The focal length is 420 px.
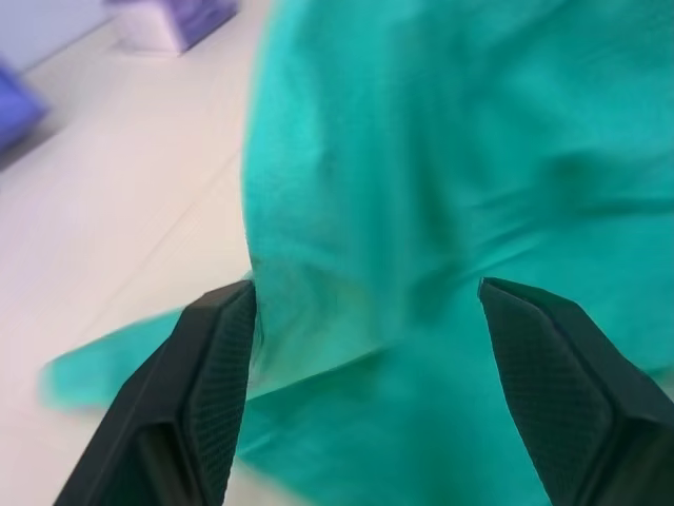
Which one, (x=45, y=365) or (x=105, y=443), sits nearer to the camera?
(x=105, y=443)

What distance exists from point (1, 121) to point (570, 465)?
471 millimetres

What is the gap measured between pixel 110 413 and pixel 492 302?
0.262 feet

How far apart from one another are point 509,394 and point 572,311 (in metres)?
0.03

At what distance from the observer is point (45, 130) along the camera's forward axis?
0.40 meters

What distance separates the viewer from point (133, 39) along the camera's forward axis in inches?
18.66

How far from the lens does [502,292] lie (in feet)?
0.30

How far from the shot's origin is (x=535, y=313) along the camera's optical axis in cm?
7.7

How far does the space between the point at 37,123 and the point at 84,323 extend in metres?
0.26

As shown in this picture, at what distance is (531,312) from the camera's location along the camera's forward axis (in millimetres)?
79

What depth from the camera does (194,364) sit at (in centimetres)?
6.5

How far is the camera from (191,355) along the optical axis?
0.07 metres

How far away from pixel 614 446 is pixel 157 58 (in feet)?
1.87

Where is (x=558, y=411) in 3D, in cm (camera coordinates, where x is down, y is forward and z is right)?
(2.7, 7.0, 3.8)

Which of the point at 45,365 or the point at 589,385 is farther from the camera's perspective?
the point at 45,365

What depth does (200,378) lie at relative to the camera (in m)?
0.07

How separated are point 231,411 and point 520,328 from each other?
59 mm

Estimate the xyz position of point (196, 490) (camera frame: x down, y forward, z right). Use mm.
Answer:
(37, 65, -22)

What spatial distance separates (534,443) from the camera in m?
0.08

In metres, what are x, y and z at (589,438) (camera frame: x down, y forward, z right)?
(0.028, 0.063, 0.039)
